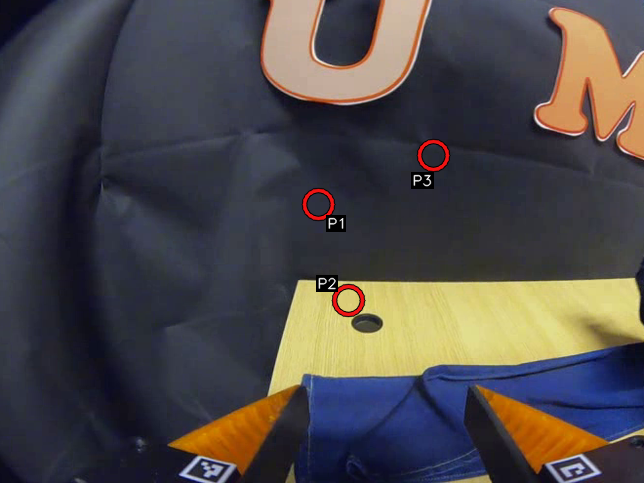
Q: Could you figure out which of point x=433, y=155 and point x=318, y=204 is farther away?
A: Point x=318, y=204
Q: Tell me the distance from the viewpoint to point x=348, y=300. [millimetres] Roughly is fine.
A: ~631 millimetres
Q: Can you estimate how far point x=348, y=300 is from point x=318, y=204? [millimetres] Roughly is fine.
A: ~229 millimetres
